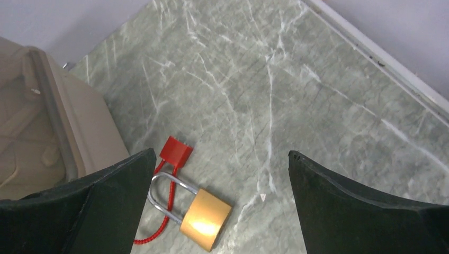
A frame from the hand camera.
Horizontal alignment with the brass padlock requires moving which way, left or right? Return JSON.

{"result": "left"}

Give me the range from the camera to the brass padlock. Give it in inches. Return JSON.

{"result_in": 10.2}

